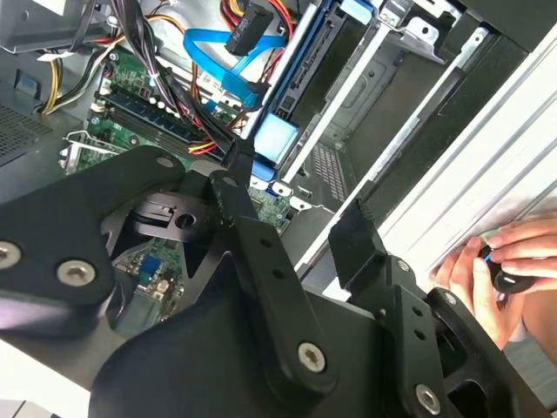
deeper of pixel x=508, y=207 and pixel x=93, y=199 - Pixel x=508, y=207
camera-to-pixel x=42, y=235 distance - 0.06 m
pixel x=422, y=225 depth from viewpoint - 0.42 m
